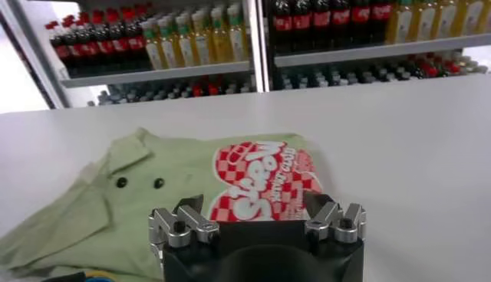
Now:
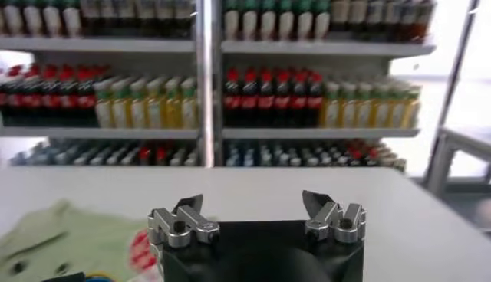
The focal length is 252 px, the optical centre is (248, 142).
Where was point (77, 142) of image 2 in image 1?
[134, 87]
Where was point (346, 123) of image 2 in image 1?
[421, 34]
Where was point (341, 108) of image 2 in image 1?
[416, 15]
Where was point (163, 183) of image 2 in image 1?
[230, 108]
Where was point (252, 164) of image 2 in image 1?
hidden
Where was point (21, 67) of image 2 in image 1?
[72, 17]
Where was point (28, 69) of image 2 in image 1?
[78, 18]
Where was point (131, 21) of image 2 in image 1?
out of view
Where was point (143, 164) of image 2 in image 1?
hidden
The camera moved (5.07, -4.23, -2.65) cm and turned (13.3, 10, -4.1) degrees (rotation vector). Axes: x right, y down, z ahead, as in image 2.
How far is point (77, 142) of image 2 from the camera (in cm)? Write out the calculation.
Match in image 1: (134, 87)
Lens distortion: small
With the camera's turn undone = (134, 87) rotated by (-13.3, -10, 4.1) degrees = (83, 134)
Shift in y = 134 - 142 = -8 px, too small to triangulate
Depth by eye ≈ 128.5 cm
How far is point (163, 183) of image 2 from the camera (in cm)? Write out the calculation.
Match in image 1: (230, 108)
Lens distortion: small
With the camera's turn undone = (230, 108) rotated by (-13.3, -10, 4.1) degrees = (185, 164)
Shift in x = 185 - 163 = 22 px
Pixels from centre = 185 - 248 = -63 px
Depth = (focal length × move right - pixels from centre × move ahead) / shift = (252 × 5.07 - (-63) × (-2.65)) / 22 = (1277.64 - 166.95) / 22 = 1110.69 / 22 = 50.5 cm
